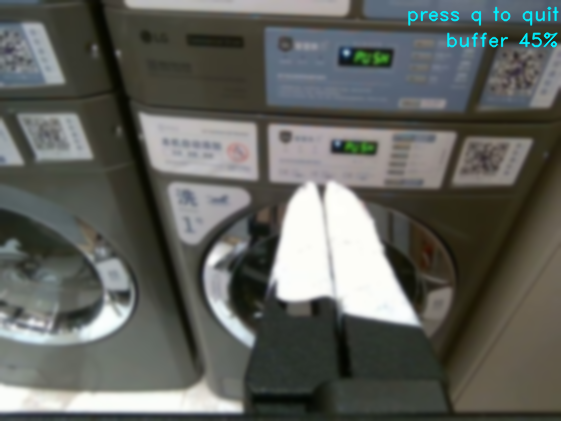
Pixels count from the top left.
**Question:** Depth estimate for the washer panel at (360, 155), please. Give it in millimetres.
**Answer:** 584

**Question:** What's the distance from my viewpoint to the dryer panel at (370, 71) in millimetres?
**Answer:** 498

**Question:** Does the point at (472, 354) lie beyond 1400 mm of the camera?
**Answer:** no

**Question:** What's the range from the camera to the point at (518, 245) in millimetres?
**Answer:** 738

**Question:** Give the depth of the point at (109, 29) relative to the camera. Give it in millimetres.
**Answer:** 535

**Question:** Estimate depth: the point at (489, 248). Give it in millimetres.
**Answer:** 714

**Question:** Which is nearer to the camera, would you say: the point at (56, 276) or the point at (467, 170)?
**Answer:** point at (467, 170)

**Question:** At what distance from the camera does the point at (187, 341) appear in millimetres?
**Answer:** 1093

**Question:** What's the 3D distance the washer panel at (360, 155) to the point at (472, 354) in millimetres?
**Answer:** 691

